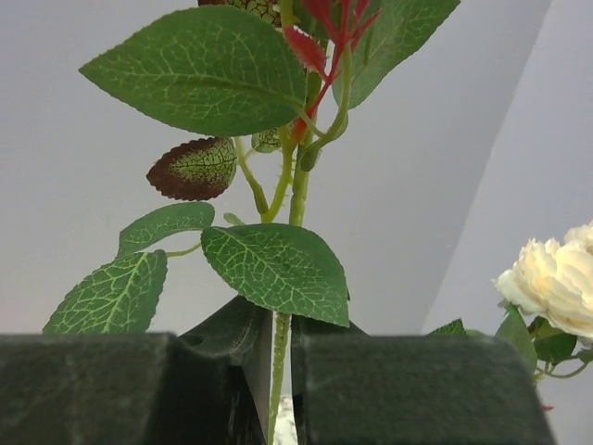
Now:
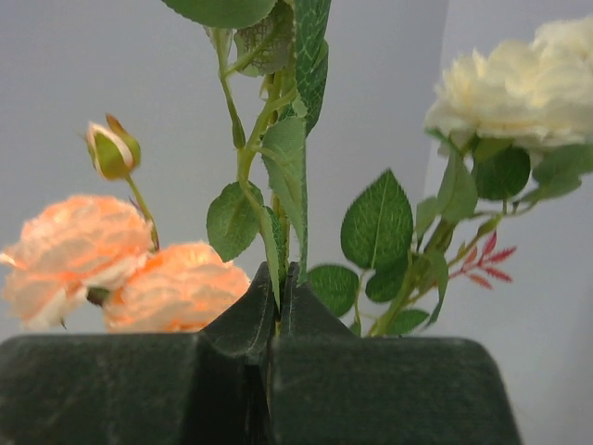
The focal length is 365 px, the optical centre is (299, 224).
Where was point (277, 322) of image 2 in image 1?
on the gripper
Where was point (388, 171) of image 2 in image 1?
[459, 320]
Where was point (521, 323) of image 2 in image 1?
hidden
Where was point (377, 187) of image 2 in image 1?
[446, 330]
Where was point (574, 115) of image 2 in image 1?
out of view
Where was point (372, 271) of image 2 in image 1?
hidden
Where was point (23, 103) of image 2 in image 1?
[114, 126]
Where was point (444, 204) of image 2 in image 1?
hidden
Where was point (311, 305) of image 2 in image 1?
on the gripper
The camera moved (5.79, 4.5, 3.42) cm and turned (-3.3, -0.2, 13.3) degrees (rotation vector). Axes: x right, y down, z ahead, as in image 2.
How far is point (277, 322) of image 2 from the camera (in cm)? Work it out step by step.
Match in image 1: it moves with the camera, so can't triangulate
Estimated depth ≈ 9.1 cm
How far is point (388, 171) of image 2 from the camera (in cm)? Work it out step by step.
Match in image 1: (459, 320)
Lens distortion: small
Without the rotation = (459, 320) rotated by (3.3, 0.2, -13.3) degrees = (474, 259)
Parallax in y = 259 − 171 = 88 px
Pixels from centre = 259 − 224 = 35 px
Depth = (focal length × move down − pixels from centre × move ahead) / parallax = (365 × 4.5 − 35 × 3.42) / 88 = (1642.5 − 119.7) / 88 = 1522.8 / 88 = 17.3 cm
